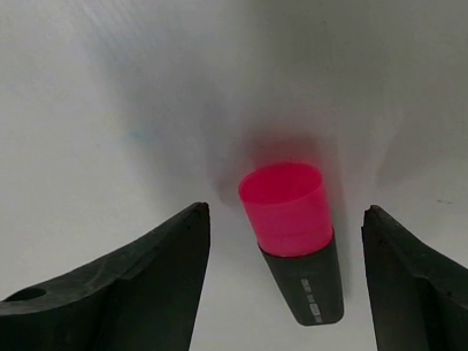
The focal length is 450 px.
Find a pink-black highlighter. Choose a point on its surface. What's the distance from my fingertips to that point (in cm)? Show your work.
Where the fingertips would meet: pixel (284, 212), depth ~ 14.9 cm
Pink-black highlighter: pixel (283, 195), depth ~ 13.9 cm
Ahead = object depth - fingertip depth = 13.9 - 14.9 = -1.0 cm
Right of the fingertips ~ 0.0 cm
Down from the fingertips ~ -0.7 cm
Distance = sqrt(ahead**2 + right**2 + down**2) = sqrt((-1.0)**2 + 0.0**2 + (-0.7)**2) = 1.2 cm
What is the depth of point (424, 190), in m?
0.158
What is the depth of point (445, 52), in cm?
11.6
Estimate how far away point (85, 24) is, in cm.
10.7
